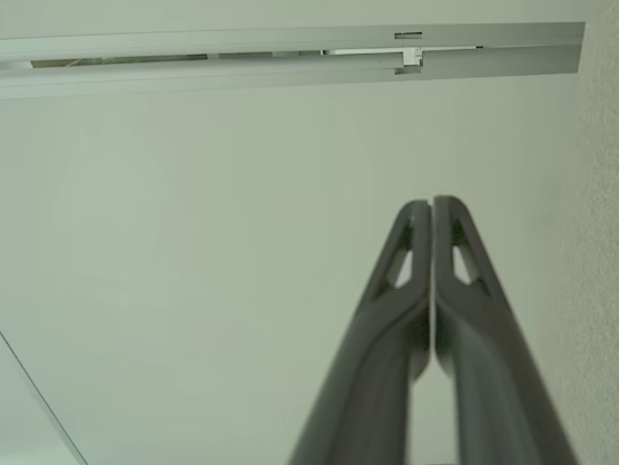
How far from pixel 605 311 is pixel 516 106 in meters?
0.482

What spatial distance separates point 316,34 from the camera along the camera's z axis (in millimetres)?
695

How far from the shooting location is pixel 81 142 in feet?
2.807

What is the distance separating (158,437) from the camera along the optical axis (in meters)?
1.345

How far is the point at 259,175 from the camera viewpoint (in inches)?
33.75

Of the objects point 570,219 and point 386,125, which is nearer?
point 570,219

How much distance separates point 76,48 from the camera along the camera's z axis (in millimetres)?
750

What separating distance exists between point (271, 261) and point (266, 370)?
29.6cm

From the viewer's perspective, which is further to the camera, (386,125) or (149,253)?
(149,253)

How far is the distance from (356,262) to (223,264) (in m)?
0.225

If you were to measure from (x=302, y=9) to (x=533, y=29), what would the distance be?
297 millimetres

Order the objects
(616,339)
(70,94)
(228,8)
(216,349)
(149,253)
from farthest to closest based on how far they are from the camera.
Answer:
(216,349) → (149,253) → (70,94) → (228,8) → (616,339)

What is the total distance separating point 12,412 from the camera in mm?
1315

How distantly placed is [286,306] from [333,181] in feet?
0.953

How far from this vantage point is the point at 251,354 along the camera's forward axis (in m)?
1.130

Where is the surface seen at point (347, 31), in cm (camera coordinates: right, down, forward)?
(4.9, -25.5, 68.6)

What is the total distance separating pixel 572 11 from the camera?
24.54 inches

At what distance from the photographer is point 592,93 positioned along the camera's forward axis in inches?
13.11

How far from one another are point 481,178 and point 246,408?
0.734 m

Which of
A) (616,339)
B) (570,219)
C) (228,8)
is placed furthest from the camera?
(228,8)

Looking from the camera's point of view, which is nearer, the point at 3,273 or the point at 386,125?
the point at 386,125

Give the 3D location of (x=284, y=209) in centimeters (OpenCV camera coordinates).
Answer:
(-3.5, -3.7, 89.3)

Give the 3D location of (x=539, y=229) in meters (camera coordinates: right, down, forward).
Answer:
(0.377, -0.002, 0.858)
